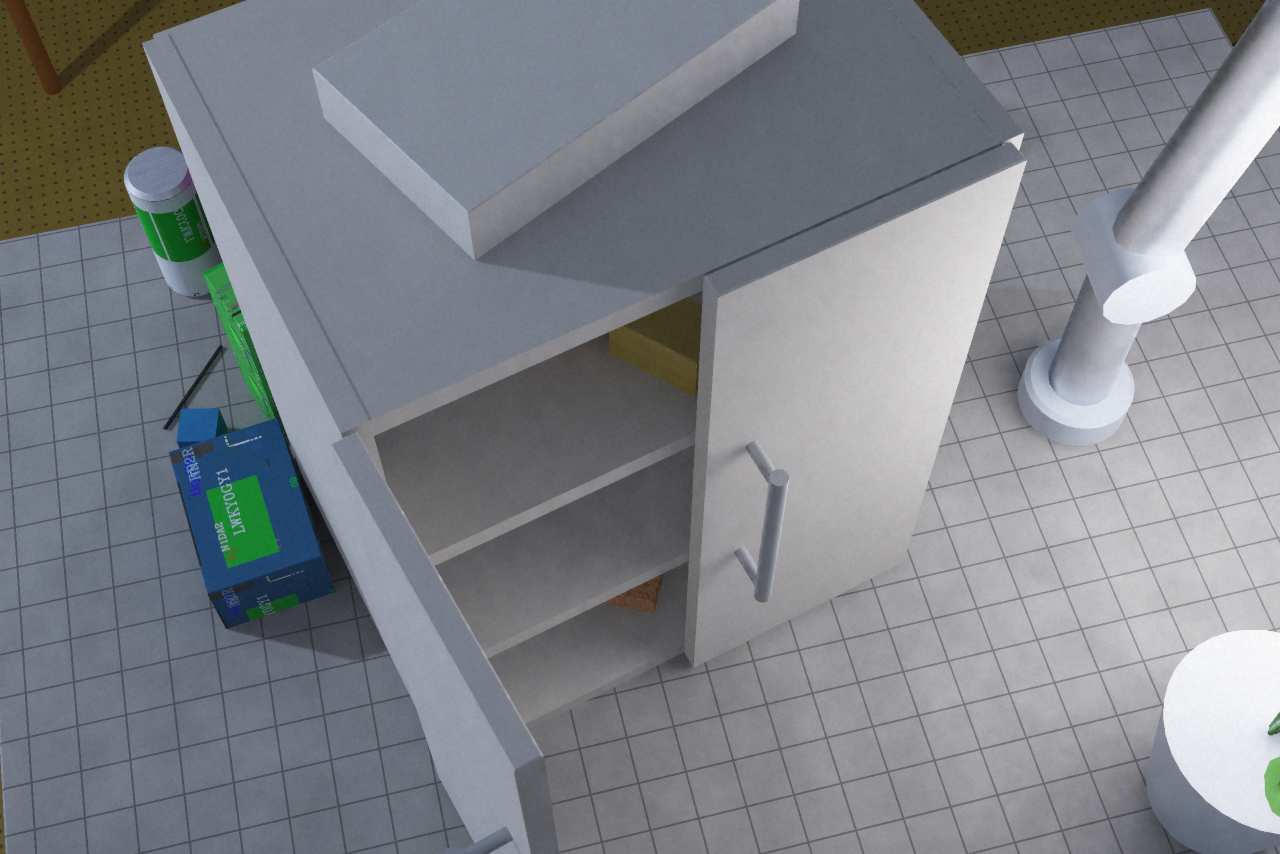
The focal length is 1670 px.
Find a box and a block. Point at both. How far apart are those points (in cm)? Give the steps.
Box: at (250, 523), depth ≈ 119.3 cm
Block: at (199, 425), depth ≈ 127.2 cm
Offset in the image plane ≈ 9.1 cm
Depth offset = 127.2 - 119.3 = 7.9 cm
Distance = √(offset in the image plane² + depth offset²) = √(9.1² + 7.9²) = 12.1 cm
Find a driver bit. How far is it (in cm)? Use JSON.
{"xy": [192, 387], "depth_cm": 132.0}
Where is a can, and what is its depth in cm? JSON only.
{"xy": [172, 218], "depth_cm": 127.4}
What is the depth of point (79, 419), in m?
1.309
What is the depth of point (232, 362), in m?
1.335
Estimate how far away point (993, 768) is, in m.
1.164
